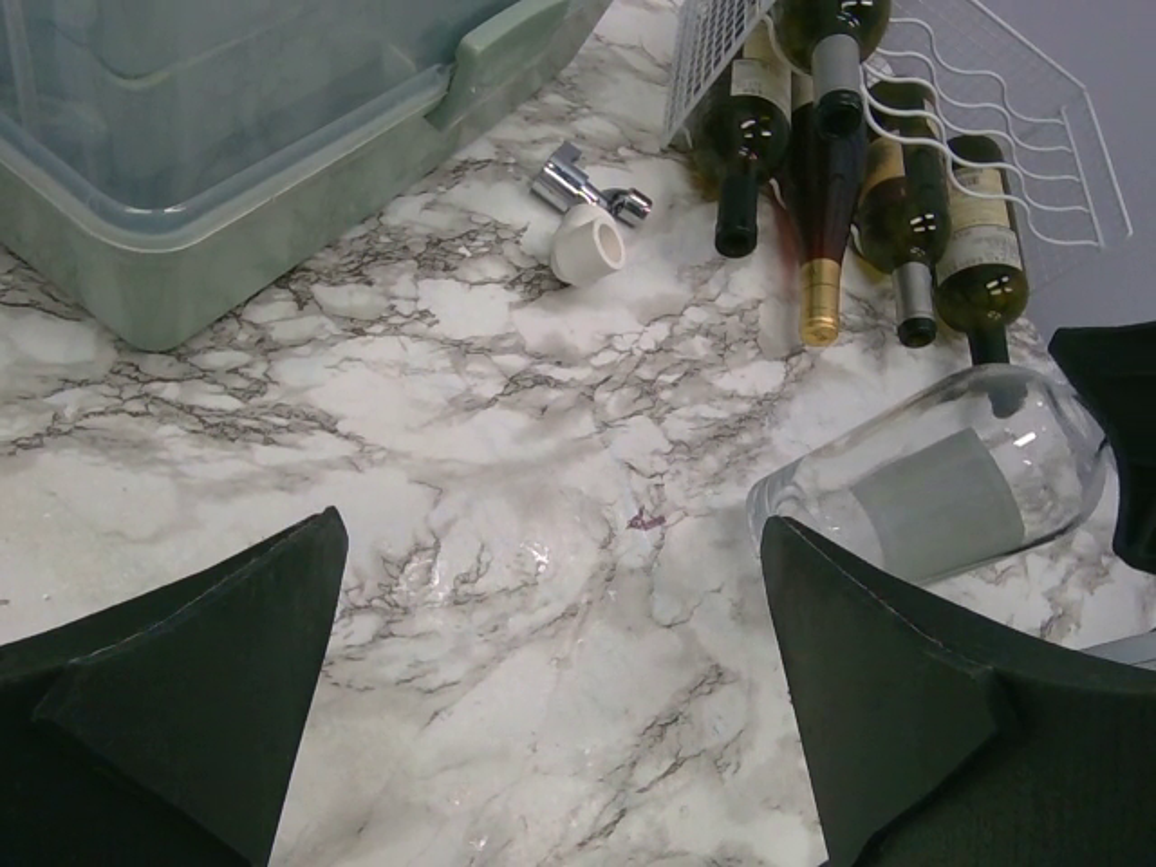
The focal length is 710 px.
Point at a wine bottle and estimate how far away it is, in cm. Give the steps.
Pixel: (741, 134)
Edge pixels: (696, 124), (784, 152)
Size in pixels = sqrt((784 - 696)^2 + (152 - 124)^2) = 92 px
Real size: about 7.0 cm
Distance = focal length * real size / size in pixels = 710 * 7.0 / 92 = 54.0 cm
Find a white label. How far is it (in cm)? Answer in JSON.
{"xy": [978, 244], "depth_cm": 62.0}
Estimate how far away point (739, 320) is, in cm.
53.4
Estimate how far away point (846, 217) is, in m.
0.563
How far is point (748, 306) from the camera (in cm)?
54.6
